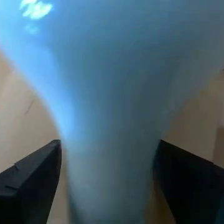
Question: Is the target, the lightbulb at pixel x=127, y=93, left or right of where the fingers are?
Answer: right

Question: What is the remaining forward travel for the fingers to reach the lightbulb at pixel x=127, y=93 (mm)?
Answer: 18

